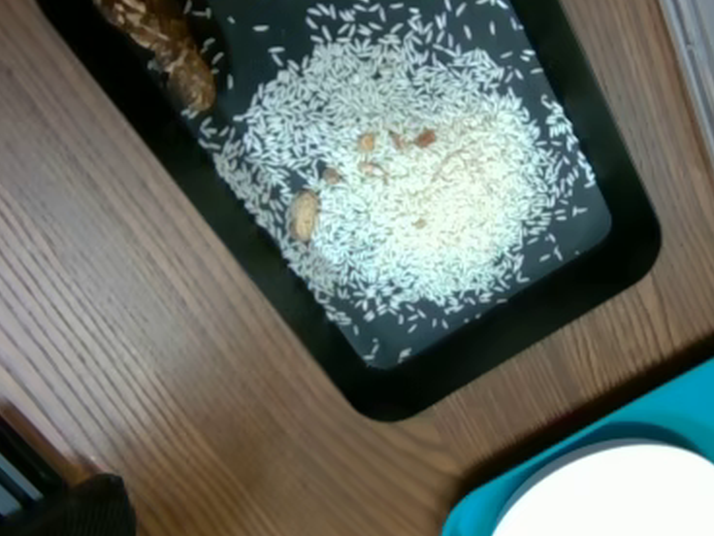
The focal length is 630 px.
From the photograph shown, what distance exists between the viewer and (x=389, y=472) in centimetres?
39.8

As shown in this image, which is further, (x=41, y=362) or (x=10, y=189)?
(x=41, y=362)

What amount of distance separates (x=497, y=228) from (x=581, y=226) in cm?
4.9

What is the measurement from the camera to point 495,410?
15.20 inches

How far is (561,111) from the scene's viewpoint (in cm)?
31.9

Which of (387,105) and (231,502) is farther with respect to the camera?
(231,502)

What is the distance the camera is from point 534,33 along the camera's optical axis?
302 mm

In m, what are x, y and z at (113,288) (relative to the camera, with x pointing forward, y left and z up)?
(0.345, 0.125, -0.011)

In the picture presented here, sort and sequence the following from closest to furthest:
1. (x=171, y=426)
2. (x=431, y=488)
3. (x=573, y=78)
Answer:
(x=573, y=78) → (x=171, y=426) → (x=431, y=488)

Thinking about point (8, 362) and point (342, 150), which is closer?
point (342, 150)

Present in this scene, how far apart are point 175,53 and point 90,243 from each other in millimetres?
110

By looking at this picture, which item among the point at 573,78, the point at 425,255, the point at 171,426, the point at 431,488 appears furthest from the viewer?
the point at 431,488

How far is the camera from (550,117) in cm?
32.0

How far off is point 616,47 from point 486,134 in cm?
8.0

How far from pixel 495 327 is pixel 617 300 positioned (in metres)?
0.080

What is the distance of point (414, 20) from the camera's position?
0.301 meters

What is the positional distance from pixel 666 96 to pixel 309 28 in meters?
0.188

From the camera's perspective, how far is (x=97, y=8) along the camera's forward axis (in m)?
0.276

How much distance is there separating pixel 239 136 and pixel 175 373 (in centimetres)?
13.9

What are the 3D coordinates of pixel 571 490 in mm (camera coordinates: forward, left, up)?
(405, -144, -150)

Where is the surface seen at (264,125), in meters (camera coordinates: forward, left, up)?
(0.316, 0.043, 0.069)

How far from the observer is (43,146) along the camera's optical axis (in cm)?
31.9

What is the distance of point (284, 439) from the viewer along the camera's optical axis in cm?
38.5
